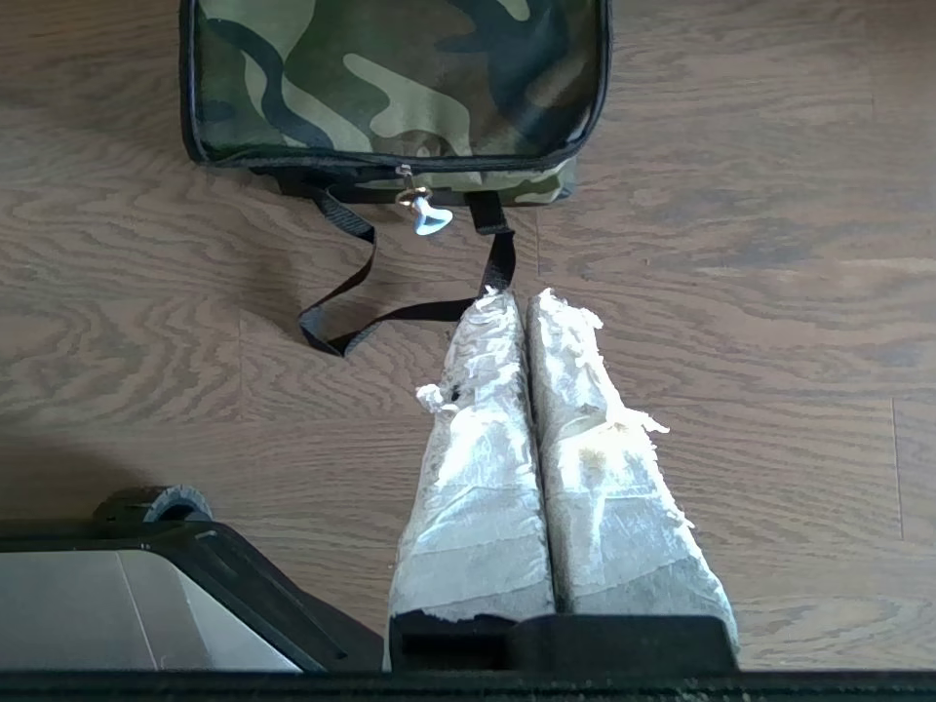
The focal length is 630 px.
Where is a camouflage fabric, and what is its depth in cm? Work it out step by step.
Position in the image: (419, 79)
Edges: (196, 79), (601, 79)
Apparent size = 601 - 196 = 405 px
Physical size ~ 29.6 cm
Depth = focal length * physical size / apparent size = 630 * 29.6 / 405 = 46.0 cm
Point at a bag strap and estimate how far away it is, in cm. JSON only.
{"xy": [336, 344], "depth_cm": 61.7}
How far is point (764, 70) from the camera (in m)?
0.594
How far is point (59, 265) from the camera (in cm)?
65.0
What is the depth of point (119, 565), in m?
0.370
